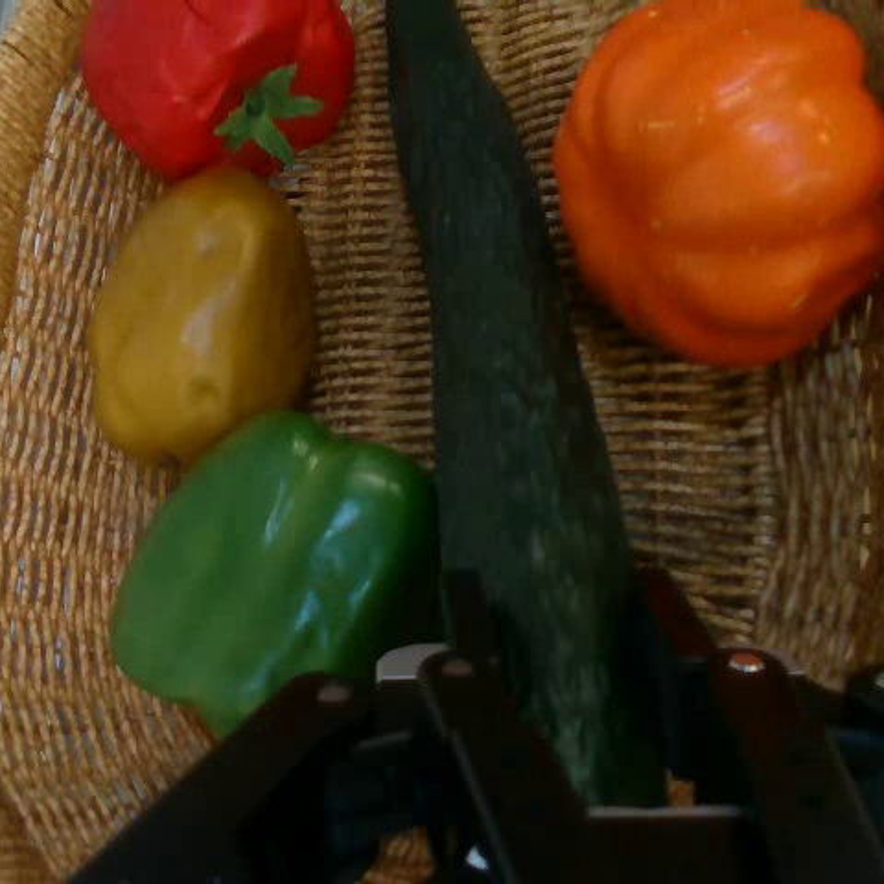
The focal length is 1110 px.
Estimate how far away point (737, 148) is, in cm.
22.1
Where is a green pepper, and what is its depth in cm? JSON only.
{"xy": [271, 562], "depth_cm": 25.2}
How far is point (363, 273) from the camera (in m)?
0.340
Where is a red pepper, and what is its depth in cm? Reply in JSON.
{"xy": [221, 76], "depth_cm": 31.3}
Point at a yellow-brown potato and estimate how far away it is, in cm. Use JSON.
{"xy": [203, 314], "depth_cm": 29.5}
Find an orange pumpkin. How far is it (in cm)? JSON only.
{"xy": [726, 175], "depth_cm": 22.3}
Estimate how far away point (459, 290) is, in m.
0.254
